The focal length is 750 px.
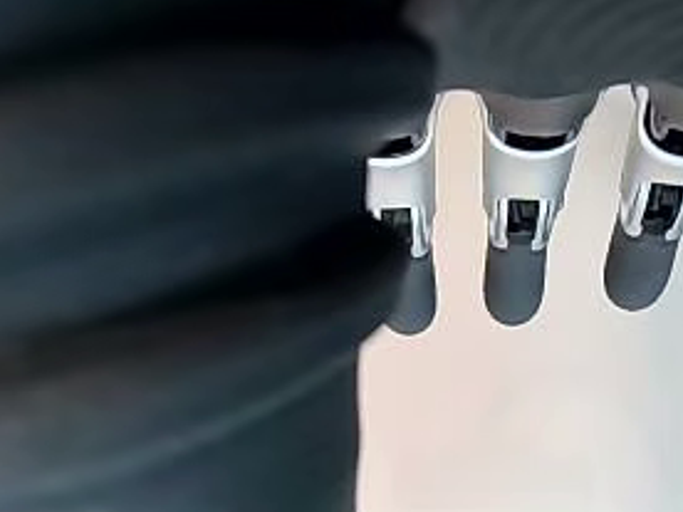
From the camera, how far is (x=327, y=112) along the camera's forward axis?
5.8cm

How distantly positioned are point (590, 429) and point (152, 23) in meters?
0.296

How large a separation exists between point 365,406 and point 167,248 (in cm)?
24.8

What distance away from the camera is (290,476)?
0.211ft

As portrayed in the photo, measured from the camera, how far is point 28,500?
2.27 inches

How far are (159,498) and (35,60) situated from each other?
0.031m

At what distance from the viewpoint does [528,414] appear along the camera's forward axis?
28.8cm

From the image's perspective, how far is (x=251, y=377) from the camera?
5.8cm

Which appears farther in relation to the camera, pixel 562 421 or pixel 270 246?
pixel 562 421

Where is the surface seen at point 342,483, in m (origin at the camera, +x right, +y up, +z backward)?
(0.000, -0.022, -0.071)

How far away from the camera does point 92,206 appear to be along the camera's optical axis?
52 mm

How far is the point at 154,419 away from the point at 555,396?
26.6 cm

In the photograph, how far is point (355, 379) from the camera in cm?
7.0

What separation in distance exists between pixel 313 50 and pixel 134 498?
0.036 meters

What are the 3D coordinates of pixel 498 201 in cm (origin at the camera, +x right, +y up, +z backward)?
(3.2, 1.1, -15.4)

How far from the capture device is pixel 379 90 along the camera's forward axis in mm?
60

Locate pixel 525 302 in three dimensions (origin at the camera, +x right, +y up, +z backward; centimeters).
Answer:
(4.5, -1.1, -18.1)

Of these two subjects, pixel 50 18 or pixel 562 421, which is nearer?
pixel 50 18

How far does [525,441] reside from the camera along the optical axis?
0.935 ft

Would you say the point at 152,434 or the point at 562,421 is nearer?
the point at 152,434
